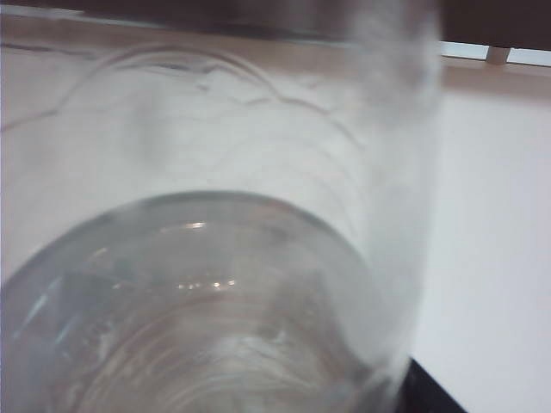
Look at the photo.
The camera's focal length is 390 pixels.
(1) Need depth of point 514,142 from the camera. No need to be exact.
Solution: About 335 mm.
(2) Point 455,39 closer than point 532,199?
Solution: nope
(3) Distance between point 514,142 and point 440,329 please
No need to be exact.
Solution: Roughly 214 mm in a straight line.
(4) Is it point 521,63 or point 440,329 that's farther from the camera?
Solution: The farther one is point 521,63.
